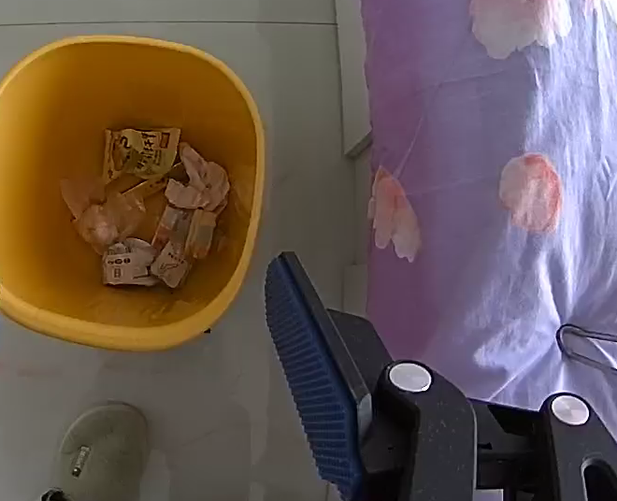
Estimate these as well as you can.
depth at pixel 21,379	70.8 centimeters
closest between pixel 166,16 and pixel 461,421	pixel 461,421
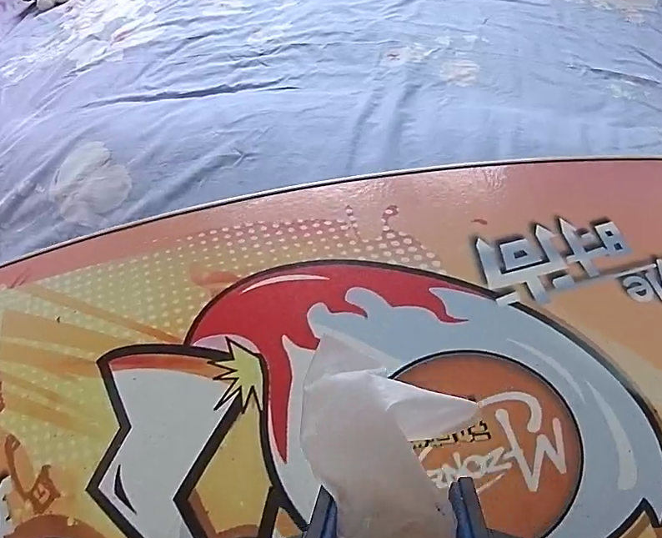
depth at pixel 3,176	63.5 centimeters
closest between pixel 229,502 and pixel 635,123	pixel 229,502
